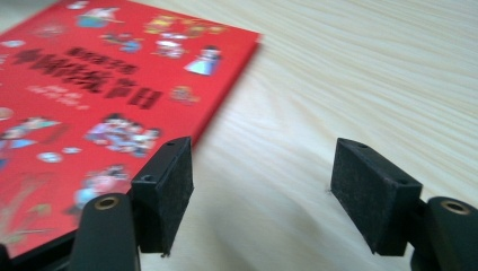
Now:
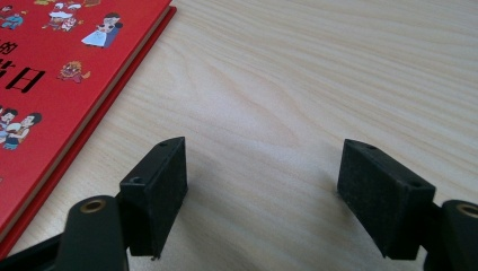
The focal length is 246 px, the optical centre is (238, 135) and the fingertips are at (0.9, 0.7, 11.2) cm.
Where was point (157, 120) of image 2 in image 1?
[250, 144]
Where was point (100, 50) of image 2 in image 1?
[205, 78]
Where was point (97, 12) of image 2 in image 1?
[199, 44]
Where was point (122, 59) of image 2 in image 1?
[223, 87]
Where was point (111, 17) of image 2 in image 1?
[211, 49]
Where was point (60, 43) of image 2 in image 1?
[170, 69]
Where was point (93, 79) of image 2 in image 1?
[199, 103]
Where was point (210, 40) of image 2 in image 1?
[292, 76]
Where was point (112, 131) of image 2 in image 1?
[211, 150]
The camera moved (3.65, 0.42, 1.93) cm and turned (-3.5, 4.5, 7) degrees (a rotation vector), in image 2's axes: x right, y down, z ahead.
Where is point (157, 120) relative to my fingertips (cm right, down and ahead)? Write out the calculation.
In image 1: (250, 144)
Lens distortion: small
With the camera's turn undone = (250, 144) rotated by (3.5, -4.5, -7) degrees = (231, 129)
Shift in x = 231 - 157 = 74 px
Pixels from centre = 231 - 238 = -7 px
Depth = (focal length * move right - pixels from centre * move ahead) / shift = (246 * 3.65 - (-7) * 1.93) / 74 = (897.9 - (-13.51)) / 74 = 911.41 / 74 = 12.3 cm
Right of the camera = (x - centre x) * depth / focal length = (157 - 238) * 12.3 / 246 = -4.1 cm
Down from the camera = (y - centre y) * depth / focal length = (120 - 135) * 12.3 / 246 = -0.8 cm
Offset = (right, down, depth) - fingertips = (-4.1, -0.8, 12.3) - (0.9, 0.7, 11.2) = (-5.0, -1.5, 1.1) cm
Would closing now pinch that exact spot? maybe
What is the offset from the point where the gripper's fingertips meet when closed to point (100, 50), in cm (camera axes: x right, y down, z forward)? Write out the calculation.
In image 1: (205, 78)
Lens distortion: small
With the camera's turn undone = (205, 78) rotated by (3.5, -4.5, -7) degrees = (177, 67)
Shift in x = 177 - 100 = 77 px
Pixels from centre = 177 - 238 = -61 px
Depth = (focal length * move right - pixels from centre * move ahead) / shift = (246 * 3.65 - (-61) * 1.93) / 77 = (897.9 - (-117.73)) / 77 = 1015.63 / 77 = 13.2 cm
Right of the camera = (x - centre x) * depth / focal length = (100 - 238) * 13.2 / 246 = -7.4 cm
Down from the camera = (y - centre y) * depth / focal length = (50 - 135) * 13.2 / 246 = -4.6 cm
Offset = (right, down, depth) - fingertips = (-7.4, -4.6, 13.2) - (0.9, 0.7, 11.2) = (-8.3, -5.3, 2.0) cm
Would closing now pinch that exact spot? no
